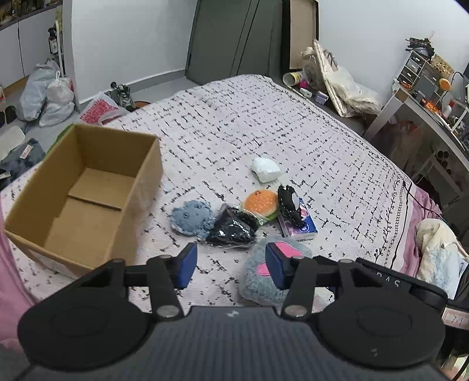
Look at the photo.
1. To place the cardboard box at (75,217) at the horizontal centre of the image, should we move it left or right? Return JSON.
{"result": "right"}
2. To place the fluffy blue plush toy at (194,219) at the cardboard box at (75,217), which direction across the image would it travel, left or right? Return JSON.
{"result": "left"}
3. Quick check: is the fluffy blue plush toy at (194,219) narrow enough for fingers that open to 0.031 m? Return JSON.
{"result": false}
